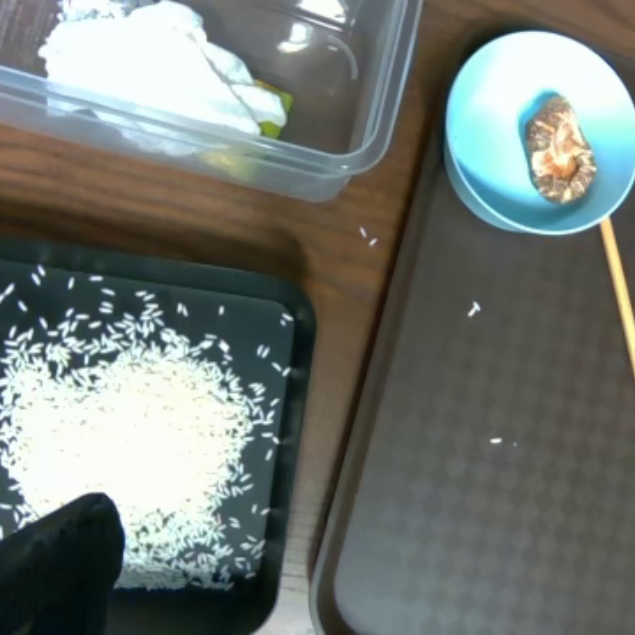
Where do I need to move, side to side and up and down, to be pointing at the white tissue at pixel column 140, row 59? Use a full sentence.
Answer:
Before approaching the white tissue at pixel column 140, row 59, the arm must first move 12.6 cm to the left and 6.4 cm up.
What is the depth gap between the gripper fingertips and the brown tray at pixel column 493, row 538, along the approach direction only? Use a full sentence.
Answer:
The remaining forward travel before the fingers are even with the brown tray at pixel column 493, row 538 is 18.5 cm.
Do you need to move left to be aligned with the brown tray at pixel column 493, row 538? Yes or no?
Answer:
no
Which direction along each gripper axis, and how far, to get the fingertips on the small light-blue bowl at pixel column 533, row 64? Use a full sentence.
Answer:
Getting the fingertips onto the small light-blue bowl at pixel column 533, row 64 requires moving 8.8 cm to the right, 5.8 cm up and 32.4 cm forward.
